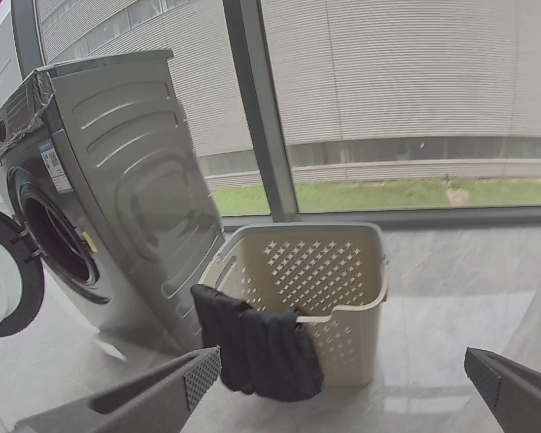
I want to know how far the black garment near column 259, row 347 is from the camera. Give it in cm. 47.7 cm
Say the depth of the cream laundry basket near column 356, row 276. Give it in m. 0.654 m
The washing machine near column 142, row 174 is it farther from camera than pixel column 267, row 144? no
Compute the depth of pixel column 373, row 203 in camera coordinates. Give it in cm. 114.5 cm
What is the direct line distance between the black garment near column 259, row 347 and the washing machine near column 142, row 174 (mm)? 470 mm
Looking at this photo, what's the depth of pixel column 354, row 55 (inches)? 33.3 in
